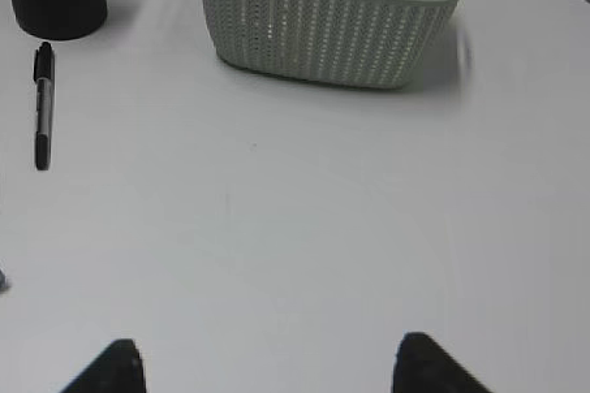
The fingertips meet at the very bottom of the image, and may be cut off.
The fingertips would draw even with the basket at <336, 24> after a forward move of 0.392 meters.
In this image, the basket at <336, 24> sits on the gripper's right.
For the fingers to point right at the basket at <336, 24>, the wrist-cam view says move up.
